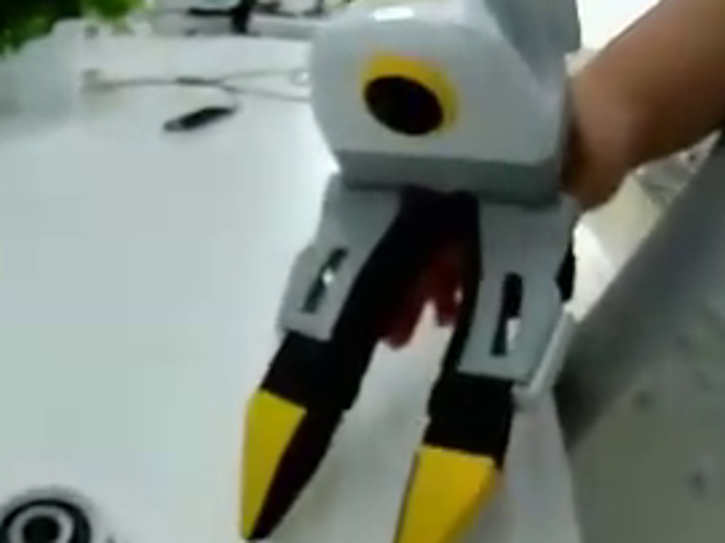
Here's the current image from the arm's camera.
* **distance from camera to point (156, 271) (centimeters):** 31
* **point (274, 124) distance to camera (centimeters):** 65
* **range to point (228, 140) (centimeters):** 57
* **distance camera to point (587, 185) (centimeters):** 22
* **direct distance point (274, 124)–point (156, 271) (centimeters):** 38
* **distance from camera to point (394, 434) (centimeters):** 22
* **closer: point (300, 330) or point (373, 62):** point (373, 62)
